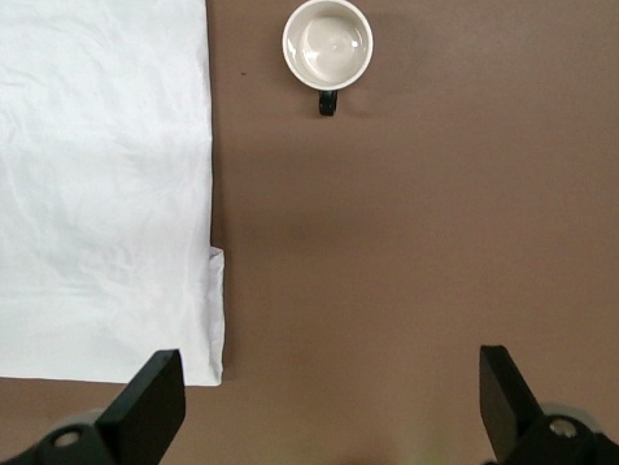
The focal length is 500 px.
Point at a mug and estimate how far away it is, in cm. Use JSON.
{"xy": [328, 38], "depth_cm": 59.9}
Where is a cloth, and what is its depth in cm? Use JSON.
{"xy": [83, 268], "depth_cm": 64.6}
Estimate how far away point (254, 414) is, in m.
0.700
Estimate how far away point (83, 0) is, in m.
0.597
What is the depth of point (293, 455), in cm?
70.9
